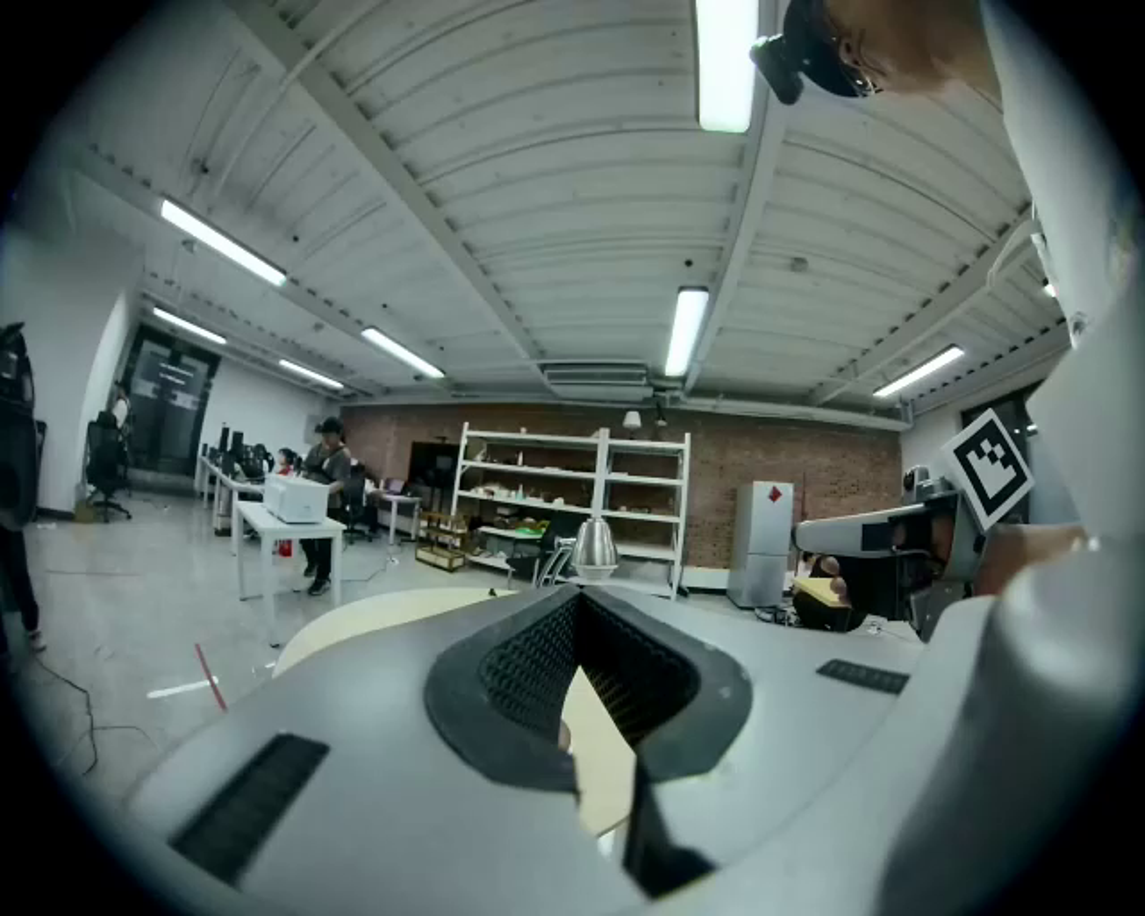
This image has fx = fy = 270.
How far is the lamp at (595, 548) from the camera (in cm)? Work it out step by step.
Actual span ≈ 5.2 cm
Edge pixels: (572, 553), (615, 544)
Span in pixels = sqrt((615 - 572)^2 + (553 - 544)^2) = 44 px
Depth = focal length * actual span / span in pixels = 270 * 5.2 / 44 = 31.9 cm
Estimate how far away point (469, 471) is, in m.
3.998
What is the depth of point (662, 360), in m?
3.110
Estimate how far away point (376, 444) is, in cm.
467.2
